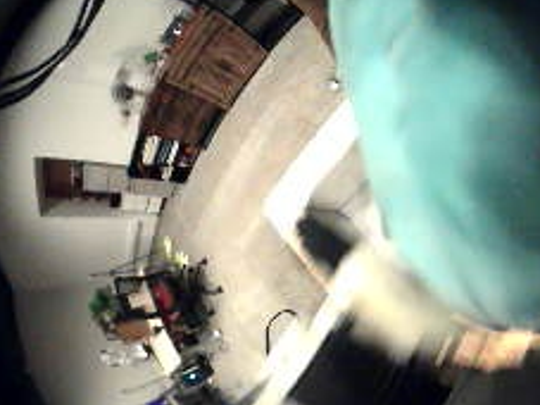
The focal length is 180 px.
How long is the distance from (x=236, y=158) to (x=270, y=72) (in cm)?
94.9

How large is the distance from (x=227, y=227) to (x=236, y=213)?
205mm

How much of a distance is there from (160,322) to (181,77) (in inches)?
91.83

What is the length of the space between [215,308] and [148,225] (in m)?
1.959

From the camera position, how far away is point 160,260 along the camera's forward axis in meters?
2.996

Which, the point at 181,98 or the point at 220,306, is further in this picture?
the point at 220,306

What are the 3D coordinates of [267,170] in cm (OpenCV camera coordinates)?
(-2.3, -27.1, 149.8)

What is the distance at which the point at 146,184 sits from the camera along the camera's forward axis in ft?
7.285

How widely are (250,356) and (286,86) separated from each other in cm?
270.3

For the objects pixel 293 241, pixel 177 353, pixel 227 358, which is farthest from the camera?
pixel 227 358

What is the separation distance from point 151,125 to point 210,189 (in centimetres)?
96.9

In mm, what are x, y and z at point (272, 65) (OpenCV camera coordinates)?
(-19, -1416, 1586)

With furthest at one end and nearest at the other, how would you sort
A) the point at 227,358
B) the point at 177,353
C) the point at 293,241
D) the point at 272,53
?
the point at 227,358, the point at 272,53, the point at 177,353, the point at 293,241

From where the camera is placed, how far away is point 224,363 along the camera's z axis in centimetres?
182.4

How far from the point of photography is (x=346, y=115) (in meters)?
0.312

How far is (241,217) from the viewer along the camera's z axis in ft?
5.469

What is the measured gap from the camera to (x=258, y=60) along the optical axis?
1.671m

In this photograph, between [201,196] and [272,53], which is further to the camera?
[201,196]

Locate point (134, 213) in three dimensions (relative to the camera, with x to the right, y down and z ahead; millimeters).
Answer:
(-2220, 144, 2550)

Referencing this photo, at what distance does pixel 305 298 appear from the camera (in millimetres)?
1206

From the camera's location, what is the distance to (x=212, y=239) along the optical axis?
194.9 centimetres

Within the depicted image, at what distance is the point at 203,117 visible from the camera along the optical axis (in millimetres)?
1941

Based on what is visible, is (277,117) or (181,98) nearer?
(277,117)
